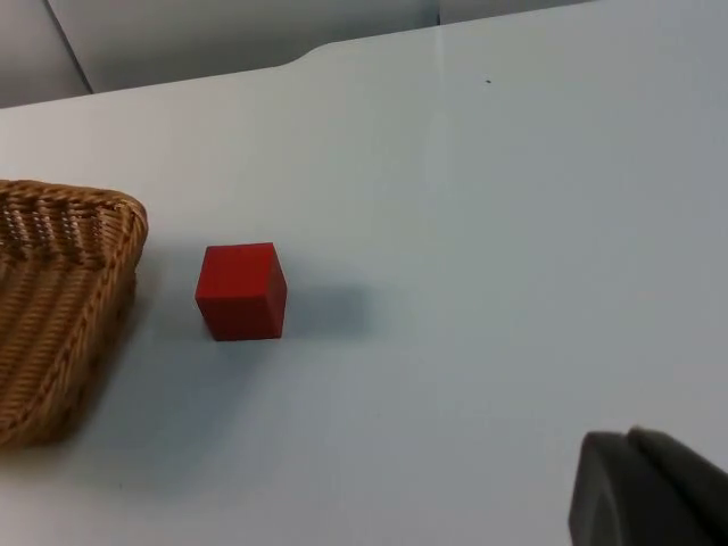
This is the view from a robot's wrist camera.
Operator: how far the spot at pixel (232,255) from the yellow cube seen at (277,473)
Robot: I can't tell, because I don't see any yellow cube.
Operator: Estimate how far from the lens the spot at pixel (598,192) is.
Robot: 0.557 metres.
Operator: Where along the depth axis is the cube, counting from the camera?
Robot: 0.463 metres.
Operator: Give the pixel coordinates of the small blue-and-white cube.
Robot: I can't answer that: there isn't a small blue-and-white cube in the photo.
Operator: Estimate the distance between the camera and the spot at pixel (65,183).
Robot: 0.655 metres.
